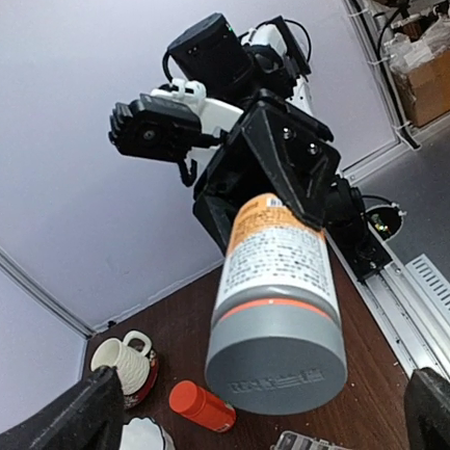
Prompt: If a second camera were placed far out along the first camera's view direction, facing back at it, which object would it see as more distant, the small red bottle at <191, 400> or the labelled bottle at <276, 362>?
Response: The labelled bottle.

Prompt: A vertical line sweeps across the photo from left to right. Which does it reach last, the small red bottle at <191, 400> or the labelled bottle at <276, 362>?
Response: The labelled bottle.

Prompt: In a frame centered on the small red bottle at <191, 400> with image x pointing right, is the x coordinate of the labelled bottle at <276, 362> positive or negative?
Response: Positive.

Prompt: Would the small red bottle at <191, 400> need a longer hook than the labelled bottle at <276, 362> to pull it in to the camera?
Response: Yes.

